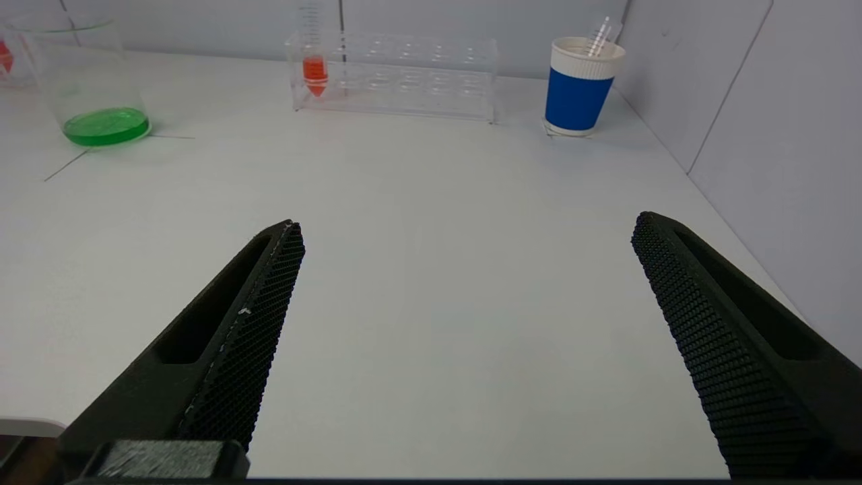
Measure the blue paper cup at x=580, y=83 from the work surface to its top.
9.0 cm

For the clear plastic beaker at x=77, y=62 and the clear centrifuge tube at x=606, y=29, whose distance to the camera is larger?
the clear centrifuge tube

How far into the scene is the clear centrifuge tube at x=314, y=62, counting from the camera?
49.4 cm

